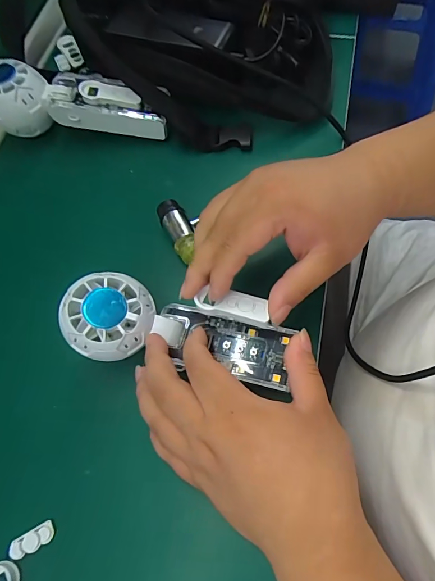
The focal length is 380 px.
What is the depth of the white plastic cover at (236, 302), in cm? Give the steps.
Endpoints: (194, 296), (269, 314)
Real size ≈ 5.3 cm
Apparent size = √((269 - 194)² + (314 - 296)²) = 77 px
Depth = focal length × real size / apparent size = 380 × 5.3 / 77 = 26.2 cm
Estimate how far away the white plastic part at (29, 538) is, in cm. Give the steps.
Endpoints: (8, 556), (54, 528)
Real size ≈ 3.6 cm
Apparent size = √((54 - 8)² + (556 - 528)²) = 54 px
Depth = focal length × real size / apparent size = 380 × 3.6 / 54 = 25.3 cm
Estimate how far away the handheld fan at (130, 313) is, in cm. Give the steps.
Endpoints: (58, 306), (287, 345)
Real size ≈ 16.8 cm
Apparent size = √((287 - 58)² + (345 - 306)²) = 232 px
Depth = focal length × real size / apparent size = 380 × 16.8 / 232 = 27.5 cm
